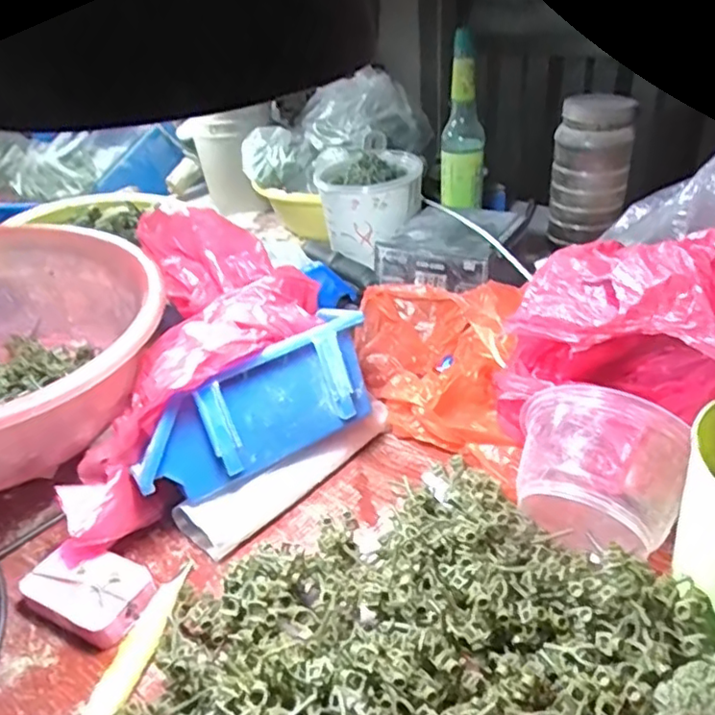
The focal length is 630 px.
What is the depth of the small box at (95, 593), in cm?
38.1
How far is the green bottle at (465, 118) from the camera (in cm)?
72.4
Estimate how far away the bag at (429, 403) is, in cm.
51.8
